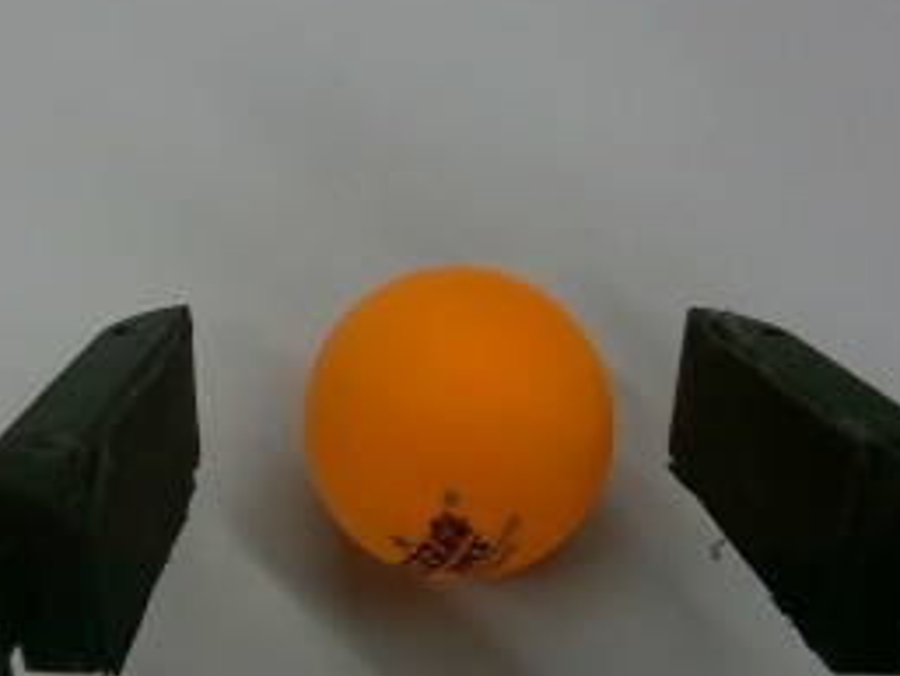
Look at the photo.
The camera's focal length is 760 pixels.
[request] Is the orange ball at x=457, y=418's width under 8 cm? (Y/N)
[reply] Y
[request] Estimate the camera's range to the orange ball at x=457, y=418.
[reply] roughly 0.082 m
